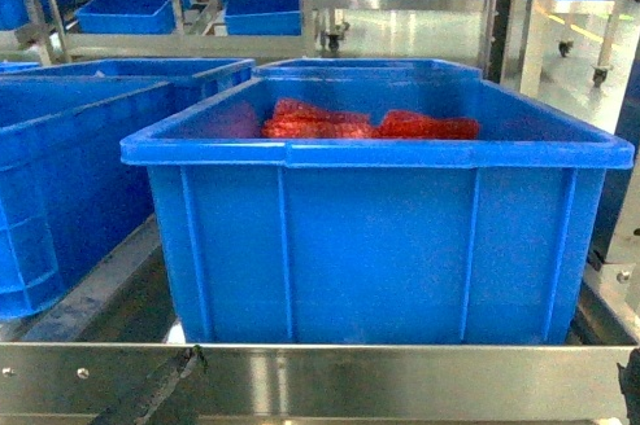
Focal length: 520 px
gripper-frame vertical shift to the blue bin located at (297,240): 11.3 centimeters down.
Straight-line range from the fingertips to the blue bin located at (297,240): 27.5 centimeters.
